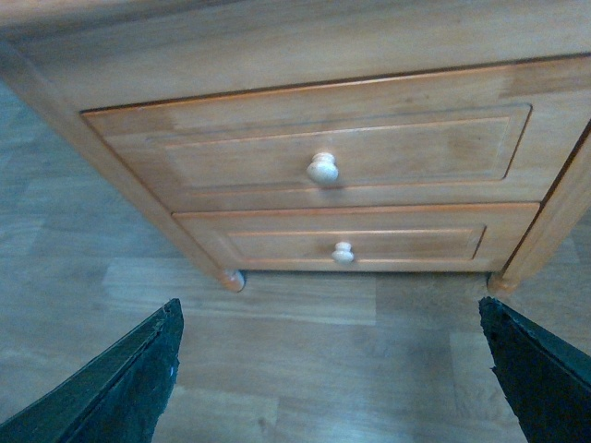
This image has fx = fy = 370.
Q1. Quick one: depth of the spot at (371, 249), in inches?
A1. Roughly 17.0 inches.

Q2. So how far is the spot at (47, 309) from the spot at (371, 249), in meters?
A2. It comes to 0.661 meters.

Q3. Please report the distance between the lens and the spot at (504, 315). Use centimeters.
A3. Looks like 8.8 centimeters.

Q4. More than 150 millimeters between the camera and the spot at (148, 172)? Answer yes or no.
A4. yes

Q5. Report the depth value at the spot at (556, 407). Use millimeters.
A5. Approximately 73 millimeters.

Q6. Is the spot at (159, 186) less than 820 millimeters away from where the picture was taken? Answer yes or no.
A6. yes

